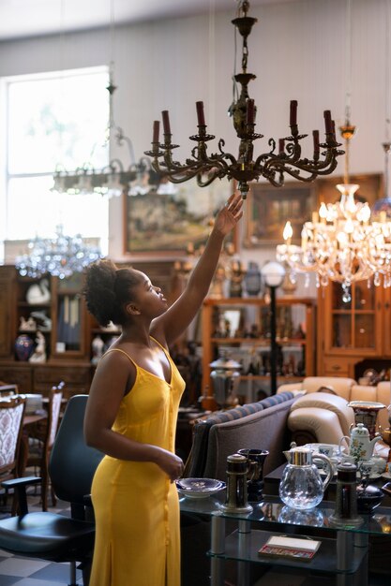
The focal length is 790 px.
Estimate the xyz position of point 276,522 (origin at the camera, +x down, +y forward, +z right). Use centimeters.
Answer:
(84, 290, 30)

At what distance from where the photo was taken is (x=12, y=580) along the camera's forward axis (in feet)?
15.7

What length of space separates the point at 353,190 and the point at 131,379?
4.75 meters

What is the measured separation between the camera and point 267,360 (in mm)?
9258

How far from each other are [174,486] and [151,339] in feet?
1.73

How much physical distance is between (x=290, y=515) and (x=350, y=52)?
7.93 meters

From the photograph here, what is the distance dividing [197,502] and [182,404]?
20.0 feet

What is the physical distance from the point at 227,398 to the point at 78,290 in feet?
12.4

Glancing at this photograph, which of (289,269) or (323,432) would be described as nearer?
(323,432)

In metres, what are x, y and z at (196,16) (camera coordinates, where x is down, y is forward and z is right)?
(-3.72, 10.62, 0.01)

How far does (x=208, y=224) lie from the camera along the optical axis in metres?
9.28

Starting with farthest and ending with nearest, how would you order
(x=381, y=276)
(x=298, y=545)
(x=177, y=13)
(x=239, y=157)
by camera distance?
(x=177, y=13) → (x=381, y=276) → (x=239, y=157) → (x=298, y=545)

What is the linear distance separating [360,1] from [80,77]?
403 cm

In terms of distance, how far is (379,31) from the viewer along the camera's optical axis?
31.6ft

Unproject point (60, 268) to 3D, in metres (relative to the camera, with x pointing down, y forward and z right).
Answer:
(-0.29, 9.09, -1.55)

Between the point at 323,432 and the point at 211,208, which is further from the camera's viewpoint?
the point at 211,208

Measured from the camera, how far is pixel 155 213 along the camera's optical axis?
34.0 ft

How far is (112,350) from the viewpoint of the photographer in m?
2.59

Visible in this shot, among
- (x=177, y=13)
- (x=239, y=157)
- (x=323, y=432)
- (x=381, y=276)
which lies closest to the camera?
(x=239, y=157)

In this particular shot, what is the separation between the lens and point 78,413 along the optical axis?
406cm

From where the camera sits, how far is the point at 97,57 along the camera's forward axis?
11133 mm

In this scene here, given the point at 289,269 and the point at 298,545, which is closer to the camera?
the point at 298,545

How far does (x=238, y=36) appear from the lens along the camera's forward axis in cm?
1001
